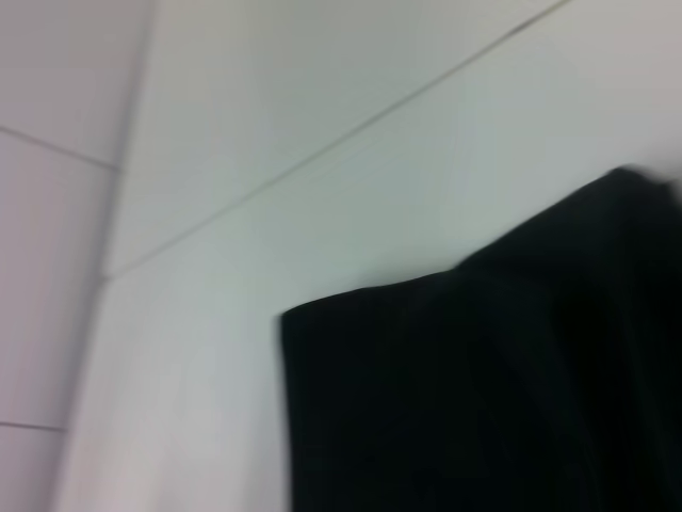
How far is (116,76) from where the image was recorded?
1069 mm

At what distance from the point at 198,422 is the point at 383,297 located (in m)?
0.267

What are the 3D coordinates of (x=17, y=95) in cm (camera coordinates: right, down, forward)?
(-48.5, -23.9, 96.0)

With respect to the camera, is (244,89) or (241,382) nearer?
(241,382)

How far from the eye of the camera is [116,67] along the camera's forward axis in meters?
1.071

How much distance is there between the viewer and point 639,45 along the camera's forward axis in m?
0.337

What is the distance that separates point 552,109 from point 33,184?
2.698 ft

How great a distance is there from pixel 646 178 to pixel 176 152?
61.5cm

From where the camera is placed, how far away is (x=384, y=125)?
1.602 feet

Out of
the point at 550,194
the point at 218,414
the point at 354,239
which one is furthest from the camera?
the point at 218,414

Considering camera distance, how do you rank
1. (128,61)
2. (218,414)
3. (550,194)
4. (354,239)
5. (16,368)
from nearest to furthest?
(550,194) < (354,239) < (218,414) < (16,368) < (128,61)

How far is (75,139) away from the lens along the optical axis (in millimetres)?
1007

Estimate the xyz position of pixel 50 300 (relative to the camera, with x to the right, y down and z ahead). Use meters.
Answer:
(-0.432, 0.061, 0.949)

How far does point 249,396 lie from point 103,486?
0.910 feet

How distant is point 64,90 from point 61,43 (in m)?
0.076

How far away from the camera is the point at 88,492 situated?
0.719 metres

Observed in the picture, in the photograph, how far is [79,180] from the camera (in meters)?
1.003

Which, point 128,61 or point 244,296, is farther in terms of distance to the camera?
point 128,61

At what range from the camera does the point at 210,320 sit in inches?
24.23

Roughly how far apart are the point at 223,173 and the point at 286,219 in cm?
15.6

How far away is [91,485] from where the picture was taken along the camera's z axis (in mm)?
721

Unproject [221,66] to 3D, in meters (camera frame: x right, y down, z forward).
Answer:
(-0.149, -0.226, 0.766)
